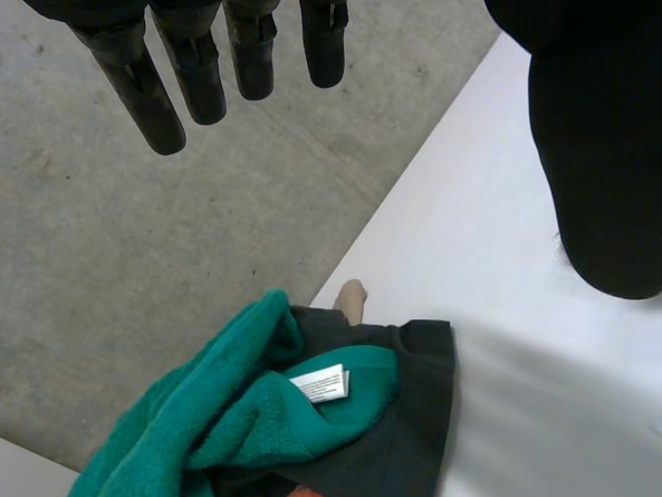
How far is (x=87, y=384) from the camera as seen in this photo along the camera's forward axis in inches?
23.71

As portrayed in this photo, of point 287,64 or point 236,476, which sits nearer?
point 236,476

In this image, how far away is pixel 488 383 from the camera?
0.943 ft

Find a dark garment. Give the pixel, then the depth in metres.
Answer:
[404,427], 0.280 metres

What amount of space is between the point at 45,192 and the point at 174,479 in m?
0.45

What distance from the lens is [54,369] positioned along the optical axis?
58.8 centimetres

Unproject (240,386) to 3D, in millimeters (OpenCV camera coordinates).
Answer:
(-64, 98, 309)

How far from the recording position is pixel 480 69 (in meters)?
0.72

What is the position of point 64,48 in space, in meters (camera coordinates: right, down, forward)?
(-0.341, -0.256, 0.563)

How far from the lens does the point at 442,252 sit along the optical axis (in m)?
0.44

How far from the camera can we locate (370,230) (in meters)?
0.67

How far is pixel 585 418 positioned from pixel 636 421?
25mm

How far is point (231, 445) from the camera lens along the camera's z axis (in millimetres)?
284

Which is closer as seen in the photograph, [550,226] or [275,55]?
[550,226]

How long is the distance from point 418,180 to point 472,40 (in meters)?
0.30

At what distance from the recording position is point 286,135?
25.87 inches

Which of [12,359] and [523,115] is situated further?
[12,359]

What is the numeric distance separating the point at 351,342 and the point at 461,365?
0.09 m
